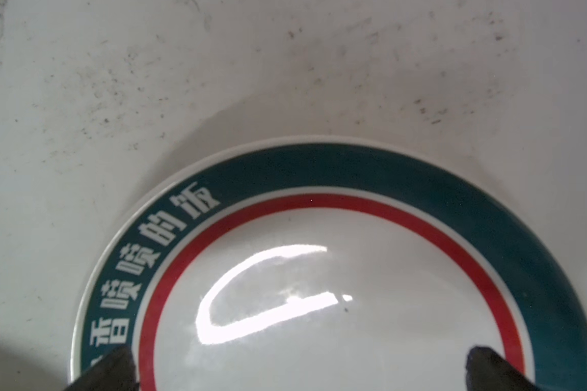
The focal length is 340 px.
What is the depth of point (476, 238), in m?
0.12
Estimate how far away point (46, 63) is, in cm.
12.3
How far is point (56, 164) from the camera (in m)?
0.13
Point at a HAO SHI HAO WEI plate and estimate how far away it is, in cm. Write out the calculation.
Position in the image: (303, 284)
Opposite edges: (79, 309), (578, 304)
Apparent span = sqrt((578 - 79)^2 + (309 - 304)^2) = 499 px
True span ≈ 17.4 cm
Depth = focal length * true span / apparent span = 340 * 17.4 / 499 = 11.9 cm
